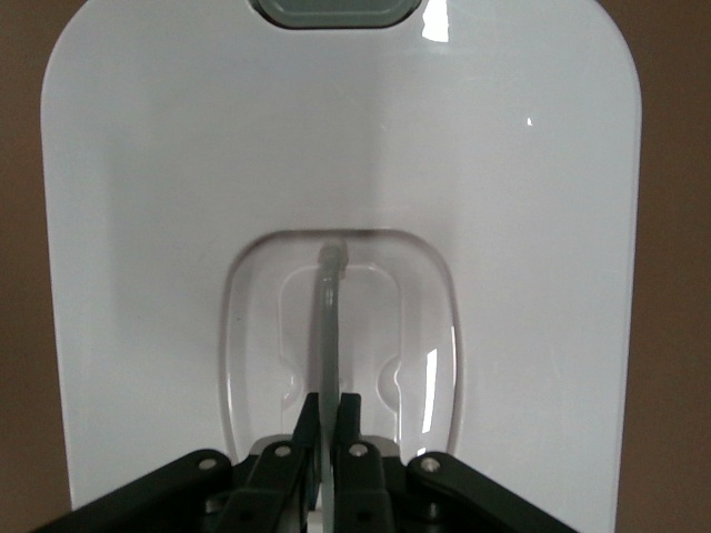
Point [448, 231] is at a depth of 16.3 cm.
The distance between the lens and point [583, 406] is 18.0 cm.
Point [126, 277] is at a depth of 17.1 cm.
In the depth comparison of point [99, 338] and point [384, 516], the closer one is point [384, 516].
Point [99, 62] sits 15.9 cm from the camera.
Point [433, 482] appears at a camera distance of 10.3 cm.
